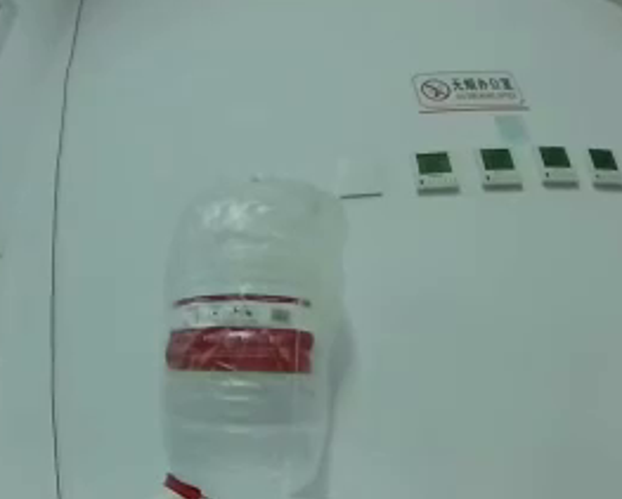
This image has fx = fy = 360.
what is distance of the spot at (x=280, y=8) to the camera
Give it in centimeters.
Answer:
~104.5 centimeters
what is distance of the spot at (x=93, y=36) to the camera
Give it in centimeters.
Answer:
~115.8 centimeters
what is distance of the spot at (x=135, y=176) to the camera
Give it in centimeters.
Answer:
~86.8 centimeters
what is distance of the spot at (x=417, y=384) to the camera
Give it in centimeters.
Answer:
~64.6 centimeters
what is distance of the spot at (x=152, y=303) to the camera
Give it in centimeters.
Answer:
~73.1 centimeters
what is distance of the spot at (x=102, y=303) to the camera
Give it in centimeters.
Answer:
~74.2 centimeters
